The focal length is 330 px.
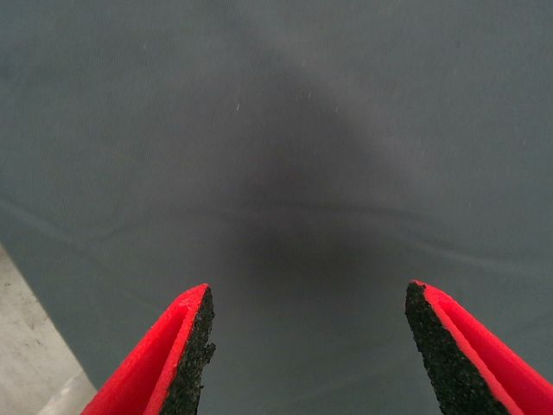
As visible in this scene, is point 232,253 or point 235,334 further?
point 235,334

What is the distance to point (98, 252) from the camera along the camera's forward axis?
8.79 inches

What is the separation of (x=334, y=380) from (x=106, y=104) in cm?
24.2

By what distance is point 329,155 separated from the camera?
0.187 meters

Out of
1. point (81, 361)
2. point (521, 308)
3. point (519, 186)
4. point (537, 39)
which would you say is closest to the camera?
point (537, 39)

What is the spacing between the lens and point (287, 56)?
16.9 cm

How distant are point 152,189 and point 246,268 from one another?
0.077 metres

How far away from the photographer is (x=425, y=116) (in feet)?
0.593

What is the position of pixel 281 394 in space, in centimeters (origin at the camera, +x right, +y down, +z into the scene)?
(0.1, 14.1, 25.9)

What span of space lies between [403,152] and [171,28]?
0.141m

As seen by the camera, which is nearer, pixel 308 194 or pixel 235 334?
pixel 308 194

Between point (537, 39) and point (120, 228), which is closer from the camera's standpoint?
point (537, 39)

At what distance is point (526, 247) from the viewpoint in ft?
0.655

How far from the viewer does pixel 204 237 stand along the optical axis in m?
0.212

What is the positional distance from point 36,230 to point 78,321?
7.6 centimetres

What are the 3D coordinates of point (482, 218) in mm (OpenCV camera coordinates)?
(119, 3, 193)

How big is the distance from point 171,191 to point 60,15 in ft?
0.358

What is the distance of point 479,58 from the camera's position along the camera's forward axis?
0.167 meters

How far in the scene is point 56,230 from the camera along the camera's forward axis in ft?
0.720

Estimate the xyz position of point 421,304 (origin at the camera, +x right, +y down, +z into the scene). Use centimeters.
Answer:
(3.6, 2.3, 8.4)

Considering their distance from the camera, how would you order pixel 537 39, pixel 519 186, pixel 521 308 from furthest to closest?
pixel 521 308 → pixel 519 186 → pixel 537 39

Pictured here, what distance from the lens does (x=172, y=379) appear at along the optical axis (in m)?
0.061

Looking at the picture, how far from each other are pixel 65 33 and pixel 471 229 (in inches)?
10.00
